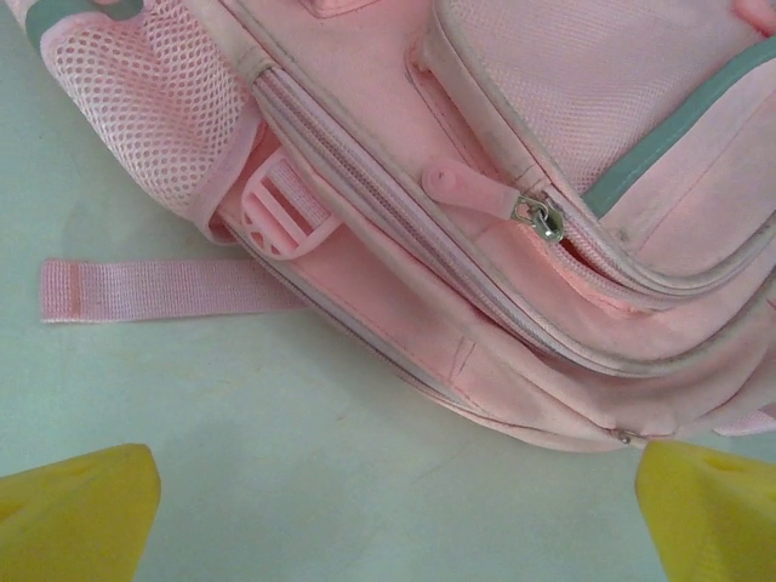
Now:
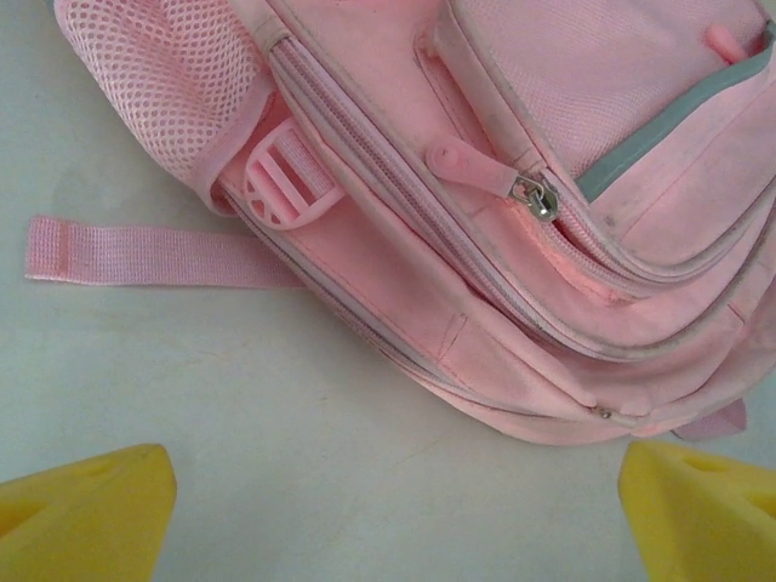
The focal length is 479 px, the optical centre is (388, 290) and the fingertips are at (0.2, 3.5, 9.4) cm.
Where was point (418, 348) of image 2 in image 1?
[429, 371]
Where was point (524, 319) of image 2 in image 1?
[535, 341]
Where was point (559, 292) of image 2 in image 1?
[573, 309]
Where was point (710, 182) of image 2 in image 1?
[741, 174]
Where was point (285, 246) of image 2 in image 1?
[288, 274]
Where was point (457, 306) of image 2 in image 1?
[464, 331]
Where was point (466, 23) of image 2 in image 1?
[455, 37]
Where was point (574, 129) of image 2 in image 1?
[580, 137]
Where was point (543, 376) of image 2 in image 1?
[558, 399]
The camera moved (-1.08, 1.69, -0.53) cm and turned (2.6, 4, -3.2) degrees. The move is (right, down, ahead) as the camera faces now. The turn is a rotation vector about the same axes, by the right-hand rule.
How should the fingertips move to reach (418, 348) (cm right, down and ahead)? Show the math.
Match in image 1: (429, 371)
Lens distortion: small
With the camera's turn undone = (429, 371) rotated by (-2.6, -4, 3.2) degrees = (390, 394)
Shift in y = 394 − 348 = 46 px
Pixels from centre = 394 − 290 = 104 px
Depth = (focal length × move down − pixels from centre × move ahead) / shift = (479 × 1.69 − 104 × (-0.53)) / 46 = (809.51 − (-55.12)) / 46 = 864.63 / 46 = 18.8 cm
Right of the camera = (x − centre x) × depth / focal length = (418 − 388) × 18.8 / 479 = 1.2 cm
Down from the camera = (y − centre y) × depth / focal length = (348 − 290) × 18.8 / 479 = 2.3 cm
From the fingertips = (right, down, depth) − fingertips = (1.2, 2.3, 18.8) − (0.2, 3.5, 9.4) = (1.0, -1.2, 9.4) cm
Between the fingers? no
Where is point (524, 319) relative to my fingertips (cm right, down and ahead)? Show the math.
Match in image 1: (535, 341)
Lens distortion: small
With the camera's turn undone = (535, 341) rotated by (-2.6, -4, 3.2) degrees = (496, 369)
Shift in y = 369 − 319 = 50 px
Pixels from centre = 369 − 290 = 79 px
Depth = (focal length × move down − pixels from centre × move ahead) / shift = (479 × 1.69 − 79 × (-0.53)) / 50 = (809.51 − (-41.87)) / 50 = 851.38 / 50 = 17.0 cm
Right of the camera = (x − centre x) × depth / focal length = (524 − 388) × 17.0 / 479 = 4.8 cm
Down from the camera = (y − centre y) × depth / focal length = (319 − 290) × 17.0 / 479 = 1.0 cm
From the fingertips = (right, down, depth) − fingertips = (4.8, 1.0, 17.0) − (0.2, 3.5, 9.4) = (4.6, -2.5, 7.6) cm
Between the fingers? no
